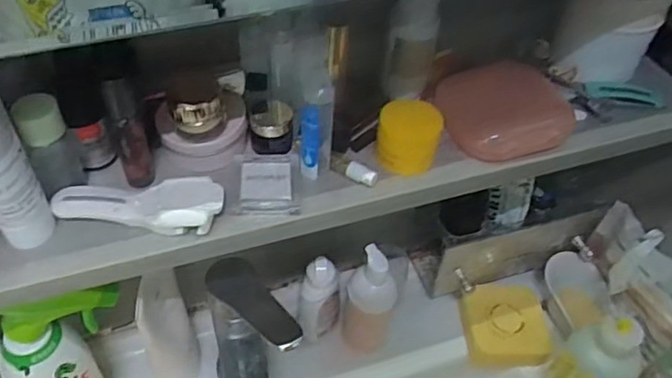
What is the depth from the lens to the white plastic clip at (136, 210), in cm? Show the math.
Edges: (50, 205), (223, 205)
Physical size across the line of sight ≈ 10.3 cm
Size in pixels = 223 - 50 = 173 px
Focal length ≈ 580 px
Depth = focal length × physical size / size in pixels = 580 × 10.3 / 173 = 34.5 cm
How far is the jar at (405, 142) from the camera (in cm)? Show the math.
Edges: (409, 98), (409, 176)
Physical size across the line of sight ≈ 5.0 cm
Size in pixels = 176 - 98 = 78 px
Depth = focal length × physical size / size in pixels = 580 × 5.0 / 78 = 37.2 cm
